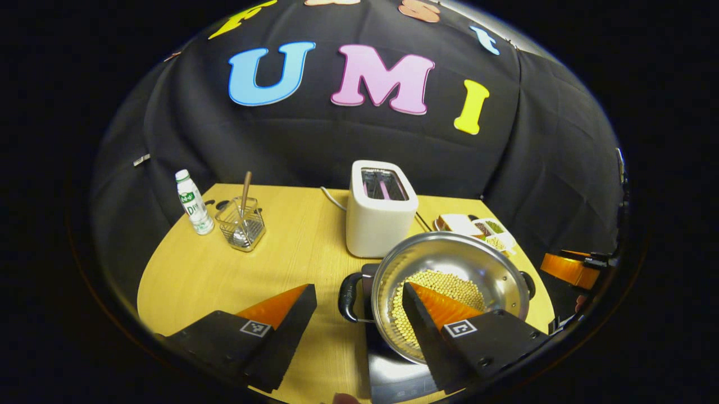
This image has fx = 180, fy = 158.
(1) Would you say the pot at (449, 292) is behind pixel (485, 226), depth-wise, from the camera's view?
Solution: No.
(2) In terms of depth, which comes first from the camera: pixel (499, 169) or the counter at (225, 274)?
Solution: The counter at (225, 274).
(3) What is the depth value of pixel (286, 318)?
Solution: ~8.0 centimetres.
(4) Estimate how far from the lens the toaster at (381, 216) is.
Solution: ~31.4 centimetres.
